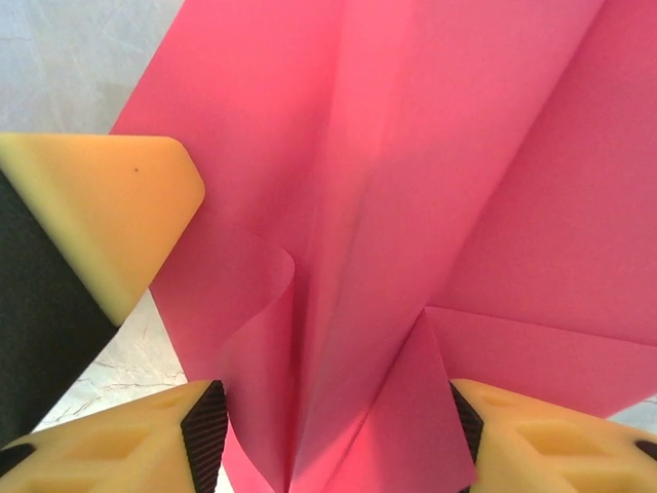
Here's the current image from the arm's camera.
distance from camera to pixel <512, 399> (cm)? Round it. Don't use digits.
eight centimetres
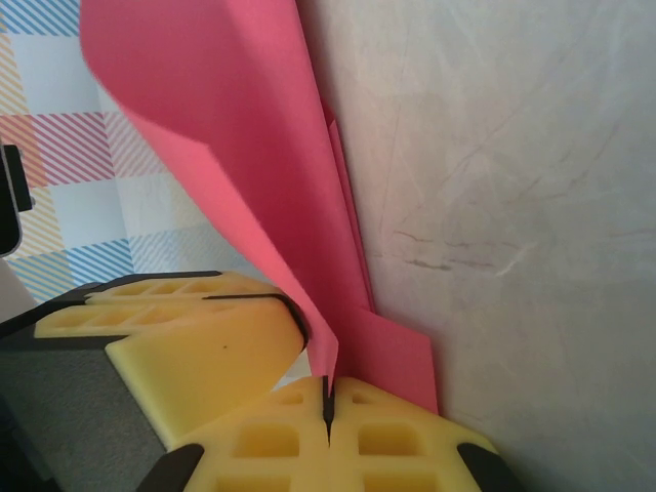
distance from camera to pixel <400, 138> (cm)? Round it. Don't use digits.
seven centimetres
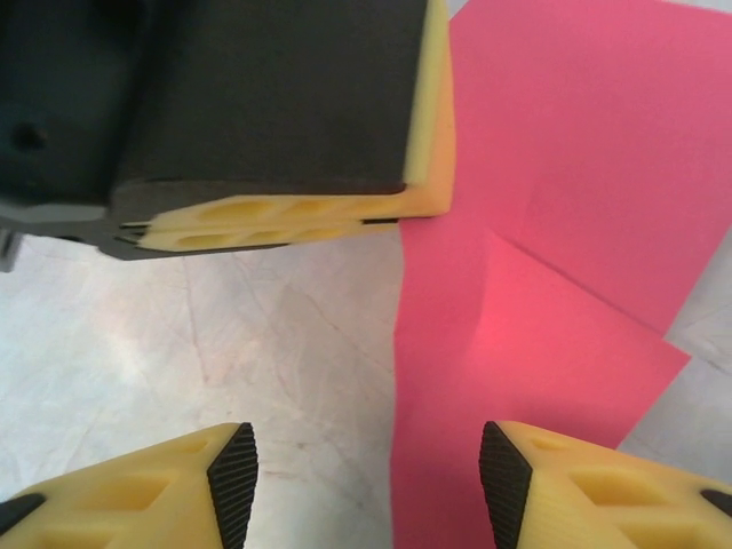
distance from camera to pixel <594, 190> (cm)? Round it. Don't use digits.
thirteen centimetres
